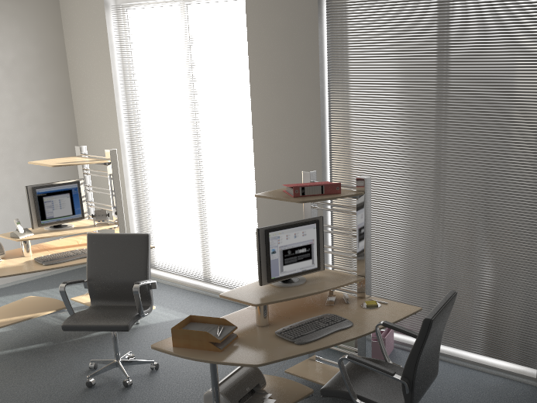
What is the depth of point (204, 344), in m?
3.999
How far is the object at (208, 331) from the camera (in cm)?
401.1
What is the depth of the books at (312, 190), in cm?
449.9
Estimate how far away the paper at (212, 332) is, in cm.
401.6
